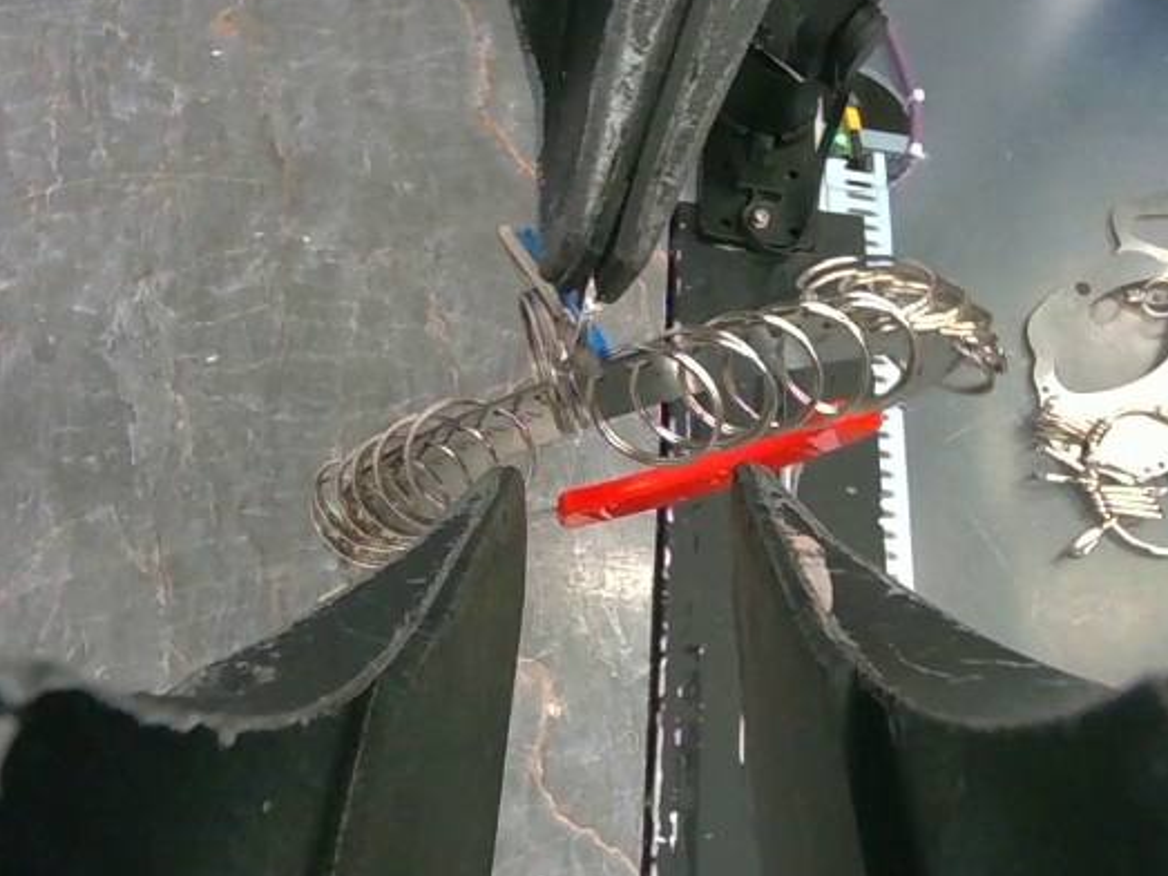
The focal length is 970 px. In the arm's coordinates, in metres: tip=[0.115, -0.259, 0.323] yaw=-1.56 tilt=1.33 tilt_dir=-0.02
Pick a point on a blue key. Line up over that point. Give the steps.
Blue key: pixel (575, 309)
Going straight down, the gripper lands at: (532, 705)
Gap right in the image ≈ -0.010 m, after correcting for the viewing angle (in raw pixels, the point is right of the landing spot)
Gap up in the image ≈ 0.015 m
Image right, in the arm's axes = (cos(yaw), sin(yaw)) = (cos(-1.56), sin(-1.56)) = (0.011, -1.000)
Image up, in the arm's axes = (-sin(yaw), cos(yaw)) = (1.000, 0.011)
Move = gap right × image right + gap up × image up = -0.010 × (0.011, -1.000) + 0.015 × (1.000, 0.011) = (0.015, 0.010) m
New position = tip + move = (0.115, -0.259) + (0.015, 0.010) = (0.130, -0.249) m
Distance to move = √(0.015² + 0.010²) = 0.018 m
Already lined up (within 0.02 m)? 0.018 < 0.02, so yes
